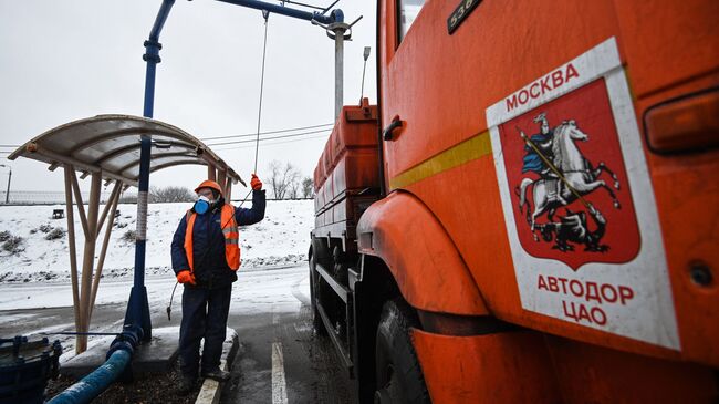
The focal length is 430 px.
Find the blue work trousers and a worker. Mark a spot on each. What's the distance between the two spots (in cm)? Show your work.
Blue work trousers: at (202, 327), depth ≈ 350.2 cm
Worker: at (209, 276), depth ≈ 345.5 cm
Gap in the image plane ≈ 42.9 cm
Depth gap = 350.2 - 345.5 = 4.7 cm
Straight-line distance = √(gap in the image plane² + depth gap²) = √(42.9² + 4.7²) = 43.2 cm
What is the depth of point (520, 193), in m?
1.200
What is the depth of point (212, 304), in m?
3.577
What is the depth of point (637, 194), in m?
0.954
